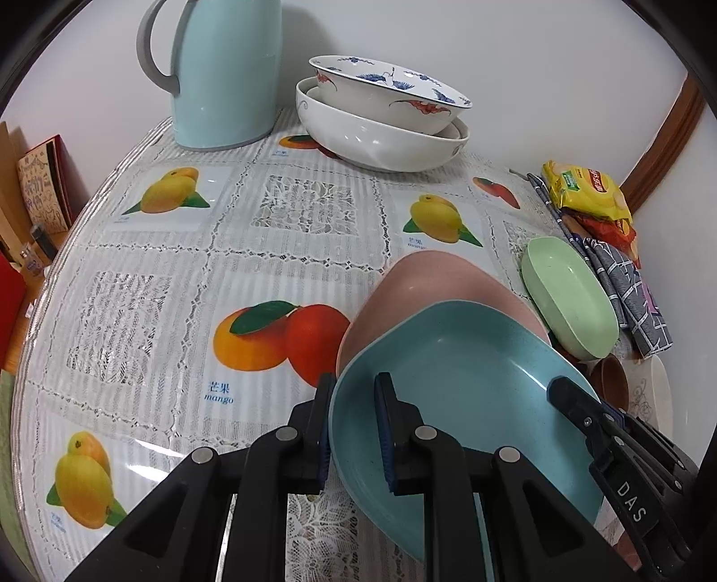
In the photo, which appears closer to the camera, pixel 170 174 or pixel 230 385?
pixel 230 385

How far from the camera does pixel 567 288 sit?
0.843 feet

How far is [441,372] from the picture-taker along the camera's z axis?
146mm

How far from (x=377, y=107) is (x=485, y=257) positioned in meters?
0.17

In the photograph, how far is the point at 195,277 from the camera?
0.16m

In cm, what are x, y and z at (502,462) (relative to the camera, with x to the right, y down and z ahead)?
(4.2, 4.3, 6.2)

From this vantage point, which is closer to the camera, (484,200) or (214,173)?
(214,173)

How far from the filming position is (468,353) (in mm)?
156

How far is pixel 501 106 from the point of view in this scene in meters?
0.31

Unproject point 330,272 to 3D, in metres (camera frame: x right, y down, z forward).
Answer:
(-0.016, -0.026, 0.183)

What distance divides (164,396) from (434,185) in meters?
0.31

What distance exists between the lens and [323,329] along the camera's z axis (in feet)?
0.54

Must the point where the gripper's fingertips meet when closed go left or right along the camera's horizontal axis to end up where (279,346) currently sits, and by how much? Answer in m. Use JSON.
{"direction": "left", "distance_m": 0.042}

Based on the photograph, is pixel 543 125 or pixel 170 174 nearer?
pixel 170 174

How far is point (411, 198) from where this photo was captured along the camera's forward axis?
0.24 meters

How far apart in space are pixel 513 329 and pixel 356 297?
103mm

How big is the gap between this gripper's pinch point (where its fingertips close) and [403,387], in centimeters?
2.6

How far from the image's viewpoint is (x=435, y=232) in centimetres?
22.3

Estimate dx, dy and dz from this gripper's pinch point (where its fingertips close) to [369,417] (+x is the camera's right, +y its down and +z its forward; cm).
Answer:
(0.7, 1.3, -1.3)

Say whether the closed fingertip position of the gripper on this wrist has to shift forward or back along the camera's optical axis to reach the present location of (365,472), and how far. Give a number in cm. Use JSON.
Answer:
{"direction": "back", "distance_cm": 3.4}

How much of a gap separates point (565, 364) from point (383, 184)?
221 millimetres

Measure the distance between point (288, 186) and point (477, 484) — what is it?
0.790 feet

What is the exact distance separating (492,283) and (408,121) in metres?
0.16

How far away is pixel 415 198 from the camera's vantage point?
0.24 metres

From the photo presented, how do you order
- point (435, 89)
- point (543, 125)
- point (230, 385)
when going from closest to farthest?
point (230, 385), point (435, 89), point (543, 125)

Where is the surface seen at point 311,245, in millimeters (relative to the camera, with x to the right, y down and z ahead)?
(-30, -47, 190)

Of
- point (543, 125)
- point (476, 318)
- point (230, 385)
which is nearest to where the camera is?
point (230, 385)
